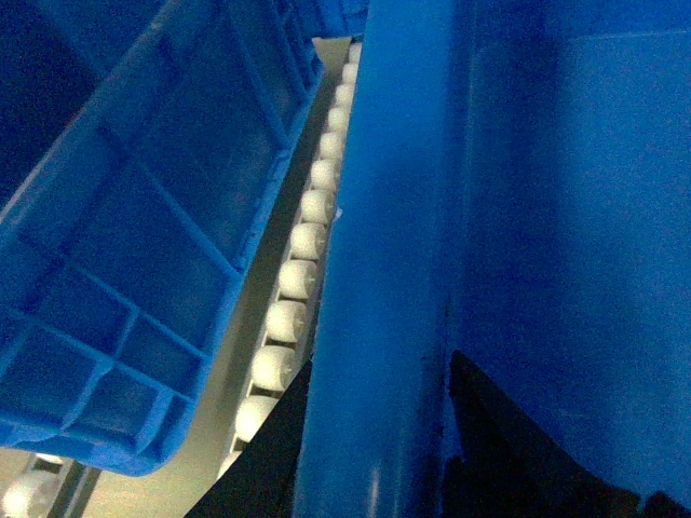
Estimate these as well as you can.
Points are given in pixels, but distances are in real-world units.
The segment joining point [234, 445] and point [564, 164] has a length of 9.3 inches.
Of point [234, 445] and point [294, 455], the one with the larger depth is point [234, 445].
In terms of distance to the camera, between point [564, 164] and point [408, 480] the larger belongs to point [564, 164].
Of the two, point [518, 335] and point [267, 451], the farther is point [518, 335].
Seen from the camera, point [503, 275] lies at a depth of 8.7 inches.
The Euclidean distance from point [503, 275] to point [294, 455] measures 7.0 inches.
